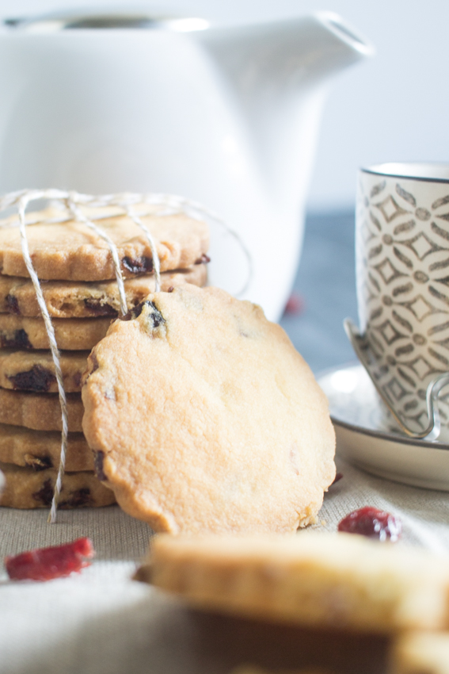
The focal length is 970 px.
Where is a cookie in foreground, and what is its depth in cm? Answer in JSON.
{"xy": [207, 418], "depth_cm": 23.5}
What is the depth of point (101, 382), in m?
0.228
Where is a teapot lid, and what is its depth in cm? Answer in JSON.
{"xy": [104, 22], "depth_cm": 31.7}
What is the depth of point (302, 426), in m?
0.246
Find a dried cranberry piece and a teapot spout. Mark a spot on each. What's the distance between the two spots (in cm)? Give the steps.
Dried cranberry piece: pixel (50, 561), depth ≈ 22.0 cm
Teapot spout: pixel (284, 89), depth ≈ 32.1 cm
Offset across the image ≈ 14.5 cm
Depth offset = 32.1 - 22.0 = 10.1 cm
Distance = √(offset across the image² + depth offset²) = √(14.5² + 10.1²) = 17.7 cm
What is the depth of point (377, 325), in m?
0.282
